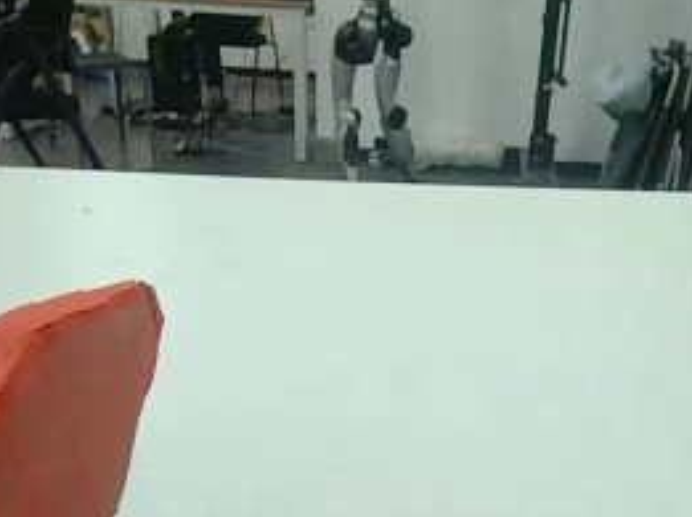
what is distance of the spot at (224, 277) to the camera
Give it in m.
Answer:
Around 0.5 meters.
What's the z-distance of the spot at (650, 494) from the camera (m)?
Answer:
Somewhere near 0.3 meters.
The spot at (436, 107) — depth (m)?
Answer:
3.3 meters.
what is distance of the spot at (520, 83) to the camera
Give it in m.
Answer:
It's about 3.2 meters away.
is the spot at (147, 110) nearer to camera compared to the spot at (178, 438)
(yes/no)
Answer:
No.
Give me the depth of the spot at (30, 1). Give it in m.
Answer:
Approximately 2.7 meters.
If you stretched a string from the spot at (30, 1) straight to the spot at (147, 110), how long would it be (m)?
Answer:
1.6 meters
